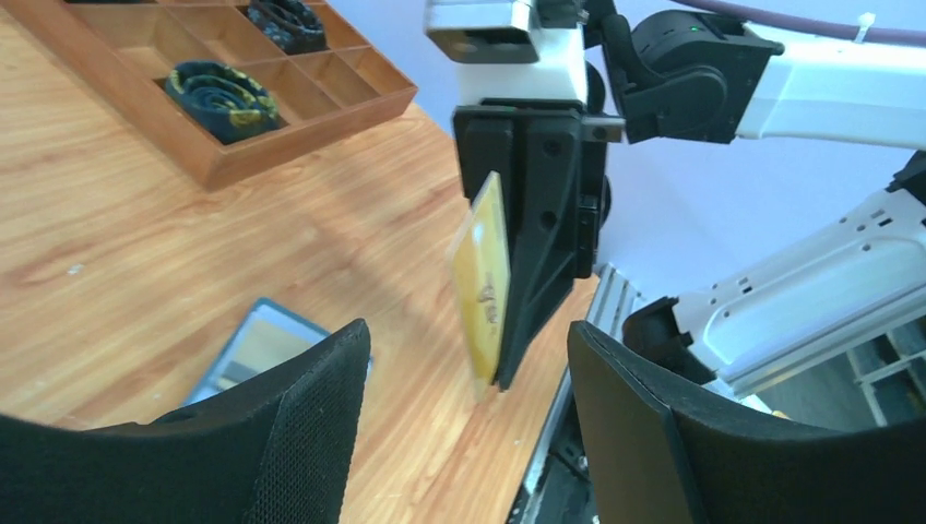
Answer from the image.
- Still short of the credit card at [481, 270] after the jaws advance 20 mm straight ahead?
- yes
